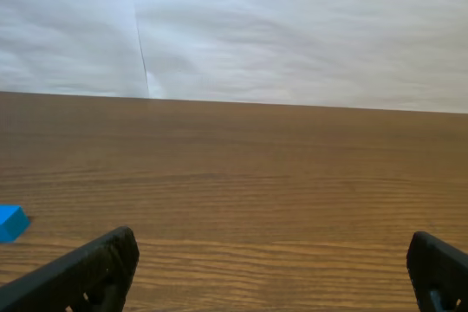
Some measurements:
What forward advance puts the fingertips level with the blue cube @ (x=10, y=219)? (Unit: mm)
around 143 mm

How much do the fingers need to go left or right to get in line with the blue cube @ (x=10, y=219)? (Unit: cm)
left: 26.6 cm

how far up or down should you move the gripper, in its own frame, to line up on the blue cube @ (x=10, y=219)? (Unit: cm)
down: 11.5 cm

